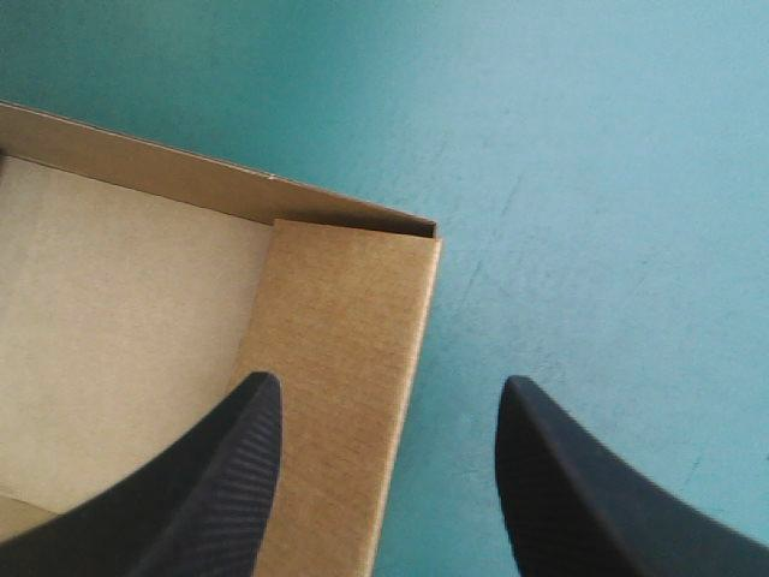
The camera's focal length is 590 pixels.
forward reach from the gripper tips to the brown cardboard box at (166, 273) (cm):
19.8
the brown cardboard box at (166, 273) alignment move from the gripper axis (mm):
left by 120 and down by 48
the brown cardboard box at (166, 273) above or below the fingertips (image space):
above
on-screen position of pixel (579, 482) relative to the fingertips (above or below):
below
